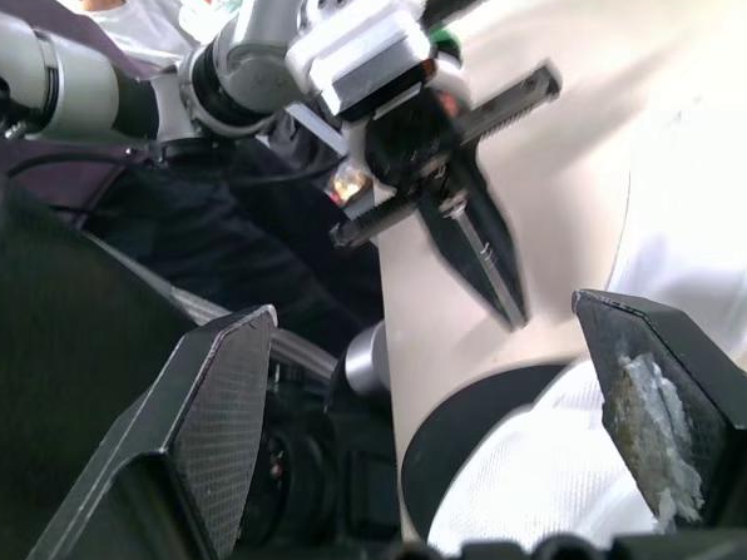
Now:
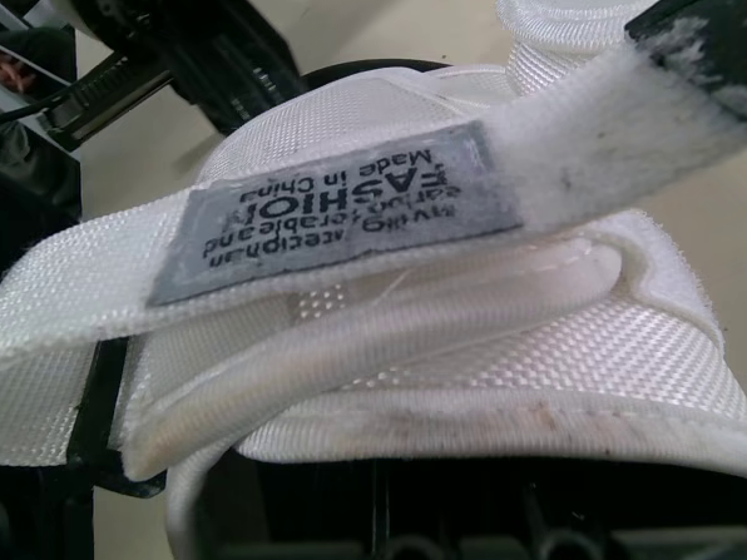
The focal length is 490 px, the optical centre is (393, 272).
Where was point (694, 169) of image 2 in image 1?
out of view
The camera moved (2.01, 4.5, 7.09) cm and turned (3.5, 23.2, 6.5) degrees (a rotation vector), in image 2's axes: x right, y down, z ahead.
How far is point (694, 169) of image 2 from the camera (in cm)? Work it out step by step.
Same point in image 1: out of view, so can't triangulate
Depth ≈ 5.4 cm
